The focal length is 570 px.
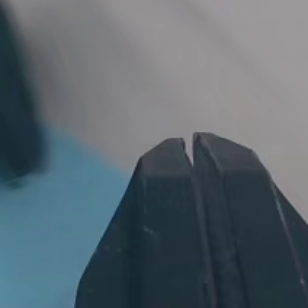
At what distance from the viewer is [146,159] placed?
82 millimetres

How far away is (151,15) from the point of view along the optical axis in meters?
0.196

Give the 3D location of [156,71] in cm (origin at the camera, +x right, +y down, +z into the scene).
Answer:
(0.1, -2.6, 17.8)

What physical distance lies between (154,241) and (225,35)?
0.460 feet

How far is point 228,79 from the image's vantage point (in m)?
0.181

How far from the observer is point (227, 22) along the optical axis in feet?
0.657

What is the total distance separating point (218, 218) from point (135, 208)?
10 mm

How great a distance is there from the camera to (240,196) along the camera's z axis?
74 mm

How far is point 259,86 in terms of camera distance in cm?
18.1

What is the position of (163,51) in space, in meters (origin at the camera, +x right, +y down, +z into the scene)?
(0.003, -0.034, 0.185)

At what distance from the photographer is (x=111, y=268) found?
6.7 cm

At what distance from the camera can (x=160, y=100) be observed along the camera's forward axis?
170mm

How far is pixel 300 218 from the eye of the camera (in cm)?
7.2

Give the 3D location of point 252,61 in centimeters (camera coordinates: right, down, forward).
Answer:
(3.3, -3.1, 18.9)
